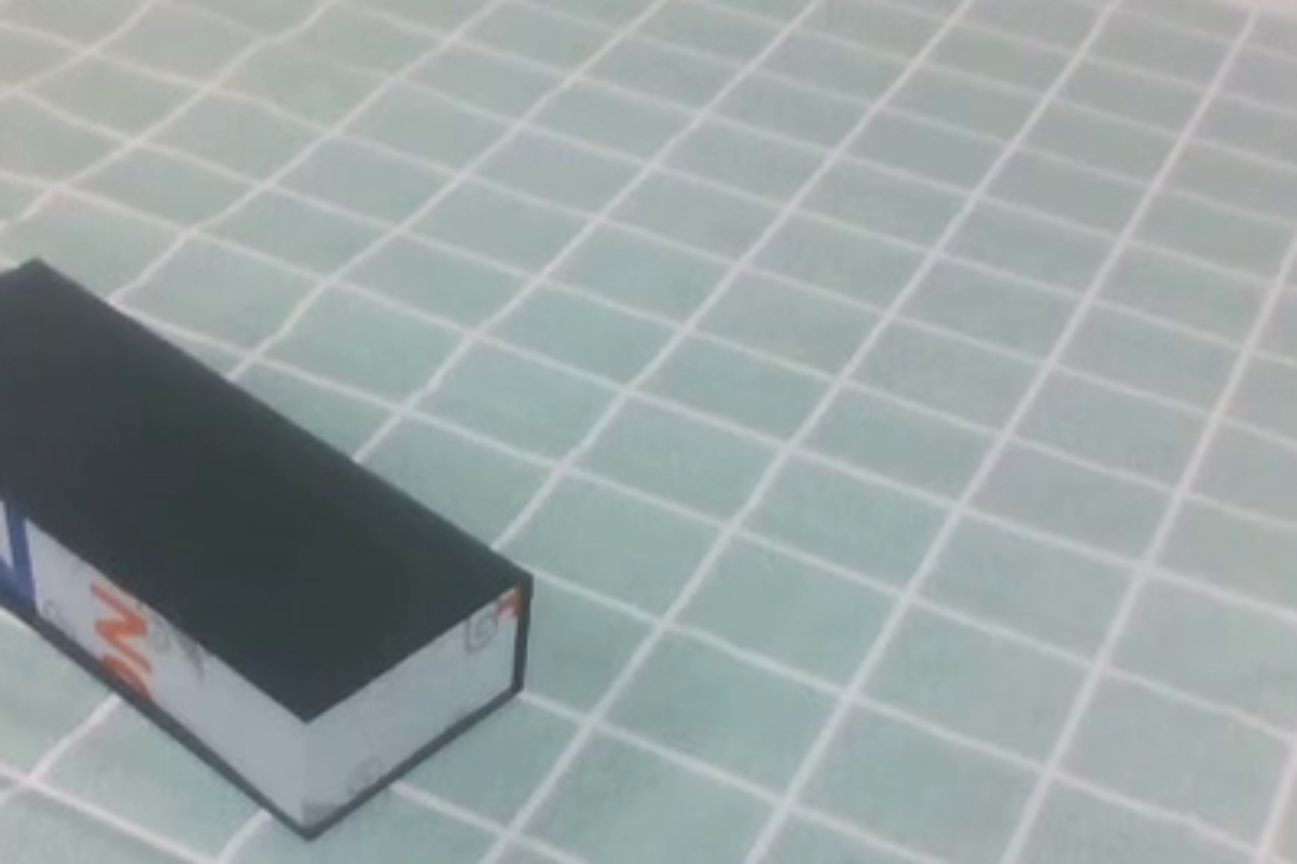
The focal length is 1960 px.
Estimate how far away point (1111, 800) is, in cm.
44.1
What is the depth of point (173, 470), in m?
0.443
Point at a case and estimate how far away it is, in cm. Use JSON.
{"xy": [189, 532], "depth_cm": 42.8}
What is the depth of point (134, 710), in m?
0.439
